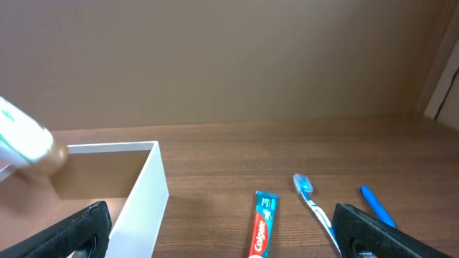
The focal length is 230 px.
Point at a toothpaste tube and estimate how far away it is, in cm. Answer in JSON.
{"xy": [267, 199], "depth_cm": 34.8}
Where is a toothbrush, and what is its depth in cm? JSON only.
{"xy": [303, 185], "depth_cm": 37.2}
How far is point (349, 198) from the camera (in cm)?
35.5
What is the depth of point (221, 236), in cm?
30.3
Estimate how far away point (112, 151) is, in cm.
34.1
